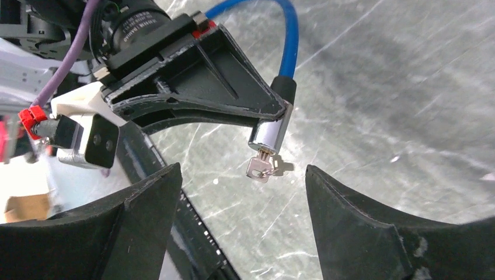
Question: which way to nudge the arm for the silver key @ <262, 170>, left or right
Answer: Right

Question: What forward distance along the approach axis separates the fingertips from the silver key @ <262, 170> (cm)?
Answer: 2.2cm

